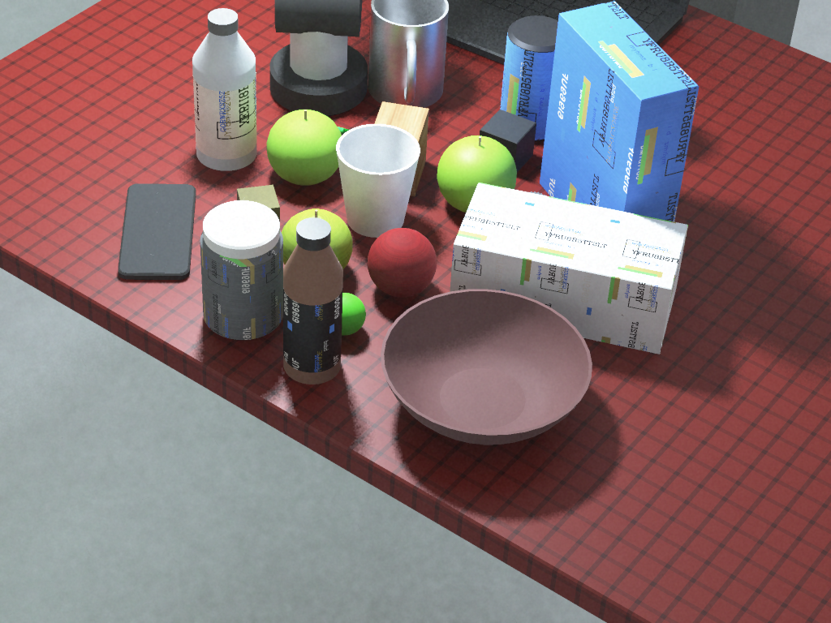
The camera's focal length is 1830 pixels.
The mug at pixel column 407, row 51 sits 1.9 meters from the camera.
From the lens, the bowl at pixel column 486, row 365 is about 1.7 meters away.
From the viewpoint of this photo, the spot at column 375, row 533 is 2.7 meters away.
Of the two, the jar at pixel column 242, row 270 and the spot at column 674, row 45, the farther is the spot at column 674, row 45.
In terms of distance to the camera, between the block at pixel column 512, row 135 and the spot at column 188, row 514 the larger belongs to the spot at column 188, row 514.
